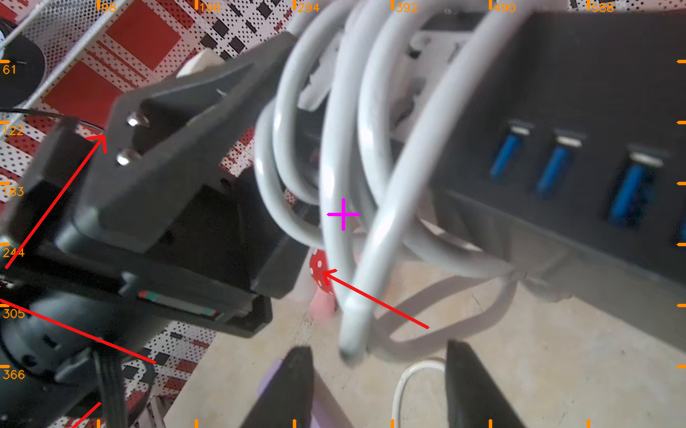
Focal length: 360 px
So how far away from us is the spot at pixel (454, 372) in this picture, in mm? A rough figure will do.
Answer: 86 mm
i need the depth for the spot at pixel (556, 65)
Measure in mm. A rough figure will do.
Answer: 64 mm
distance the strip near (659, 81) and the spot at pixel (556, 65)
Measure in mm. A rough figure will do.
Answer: 17 mm
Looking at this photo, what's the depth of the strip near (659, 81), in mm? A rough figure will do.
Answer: 52 mm
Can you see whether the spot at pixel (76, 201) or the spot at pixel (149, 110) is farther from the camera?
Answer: the spot at pixel (149, 110)
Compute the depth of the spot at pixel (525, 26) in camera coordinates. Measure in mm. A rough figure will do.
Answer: 71 mm
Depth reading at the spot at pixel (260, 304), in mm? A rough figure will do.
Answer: 171 mm
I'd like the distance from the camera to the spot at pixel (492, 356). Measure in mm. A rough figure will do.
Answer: 344 mm
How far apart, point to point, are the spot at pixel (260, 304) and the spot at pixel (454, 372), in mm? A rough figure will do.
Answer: 106 mm
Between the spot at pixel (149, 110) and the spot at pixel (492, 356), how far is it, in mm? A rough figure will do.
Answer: 341 mm
